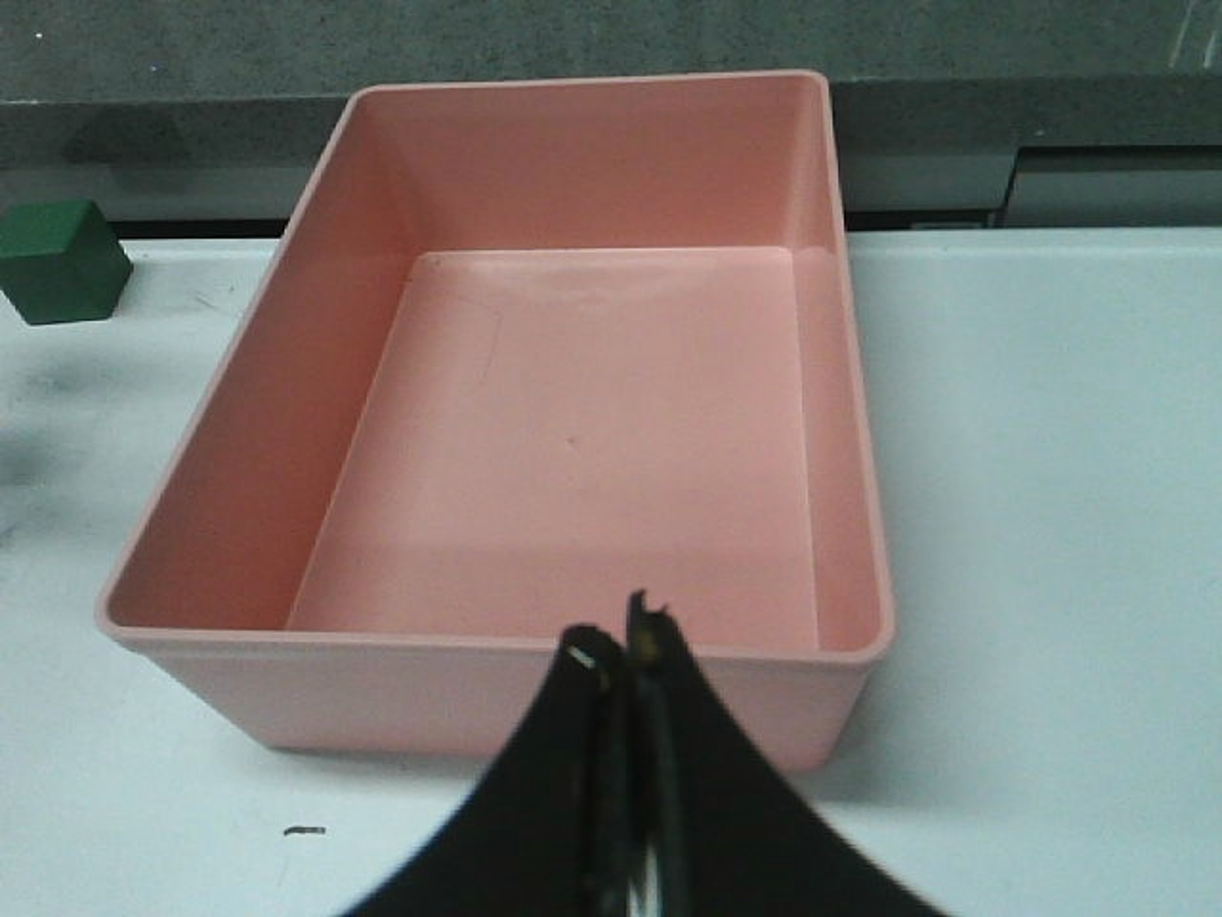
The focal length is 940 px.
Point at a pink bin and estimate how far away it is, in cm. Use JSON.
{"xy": [541, 371], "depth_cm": 47.8}
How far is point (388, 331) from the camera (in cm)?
50.6
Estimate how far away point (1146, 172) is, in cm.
50.2
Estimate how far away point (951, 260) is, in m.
0.513
